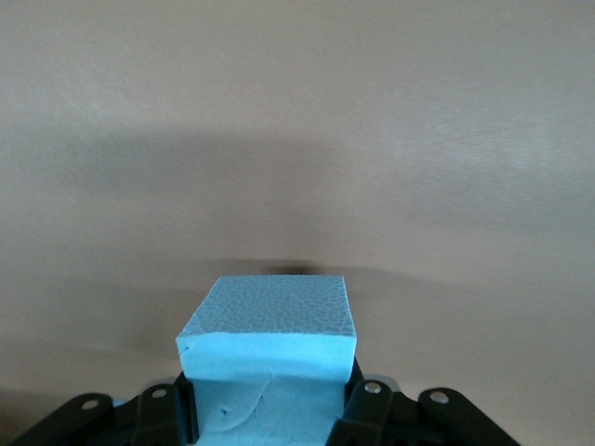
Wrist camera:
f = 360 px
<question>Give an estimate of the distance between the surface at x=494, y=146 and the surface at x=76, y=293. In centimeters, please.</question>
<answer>Best guess: 24.2 cm.</answer>
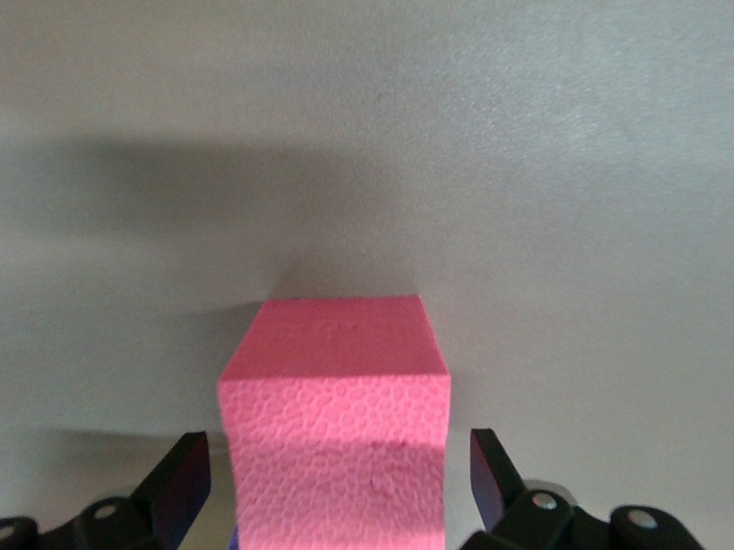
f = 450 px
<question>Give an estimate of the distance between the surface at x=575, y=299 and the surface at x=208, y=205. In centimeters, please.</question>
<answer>Best guess: 13.7 cm.</answer>
